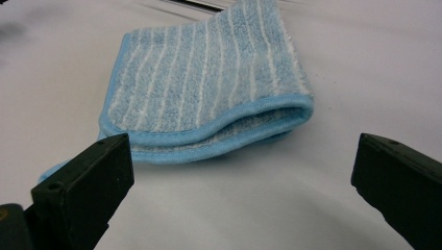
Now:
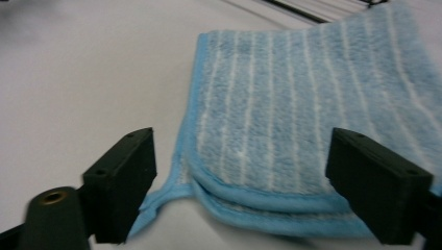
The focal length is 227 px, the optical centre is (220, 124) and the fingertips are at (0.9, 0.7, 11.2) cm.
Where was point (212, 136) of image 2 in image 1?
[121, 103]
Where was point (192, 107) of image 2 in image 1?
[111, 86]
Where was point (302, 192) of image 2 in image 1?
[180, 129]
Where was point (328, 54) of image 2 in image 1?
[221, 34]
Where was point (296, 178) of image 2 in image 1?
[177, 121]
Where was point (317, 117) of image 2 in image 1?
[203, 78]
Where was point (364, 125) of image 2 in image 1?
[232, 77]
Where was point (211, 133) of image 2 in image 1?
[122, 101]
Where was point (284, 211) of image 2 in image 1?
[167, 146]
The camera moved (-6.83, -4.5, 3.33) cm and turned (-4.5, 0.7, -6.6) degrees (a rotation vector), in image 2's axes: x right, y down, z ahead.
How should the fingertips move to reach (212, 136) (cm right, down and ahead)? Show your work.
In image 1: (121, 103)
Lens distortion: small
Without the rotation = (121, 103) rotated by (4.5, -0.7, 6.6) degrees = (121, 73)
Shift in x = 121 - 212 = -91 px
Pixels from centre = 121 - 220 = -99 px
Depth = (focal length * move right - pixels from centre * move ahead) / shift = (227 * (-6.83) - (-99) * 3.33) / (-91) = (-1550.41 - (-329.67)) / (-91) = -1220.74 / (-91) = 13.4 cm
Right of the camera = (x - centre x) * depth / focal length = (212 - 220) * 13.4 / 227 = -0.5 cm
Down from the camera = (y - centre y) * depth / focal length = (136 - 124) * 13.4 / 227 = 0.7 cm
Offset = (right, down, depth) - fingertips = (-0.5, 0.7, 13.4) - (0.9, 0.7, 11.2) = (-1.4, 0.0, 2.2) cm
Is that point where the fingertips would close? no
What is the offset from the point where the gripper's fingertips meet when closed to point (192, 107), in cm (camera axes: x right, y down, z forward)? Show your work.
In image 1: (111, 86)
Lens distortion: small
Without the rotation = (111, 86) rotated by (4.5, -0.7, 6.6) degrees = (112, 54)
Shift in x = 112 - 192 = -80 px
Pixels from centre = 112 - 220 = -108 px
Depth = (focal length * move right - pixels from centre * move ahead) / shift = (227 * (-6.83) - (-108) * 3.33) / (-80) = (-1550.41 - (-359.64)) / (-80) = -1190.77 / (-80) = 14.9 cm
Right of the camera = (x - centre x) * depth / focal length = (192 - 220) * 14.9 / 227 = -1.8 cm
Down from the camera = (y - centre y) * depth / focal length = (107 - 124) * 14.9 / 227 = -1.1 cm
Offset = (right, down, depth) - fingertips = (-1.8, -1.1, 14.9) - (0.9, 0.7, 11.2) = (-2.7, -1.8, 3.7) cm
Is that point where the fingertips would close? no
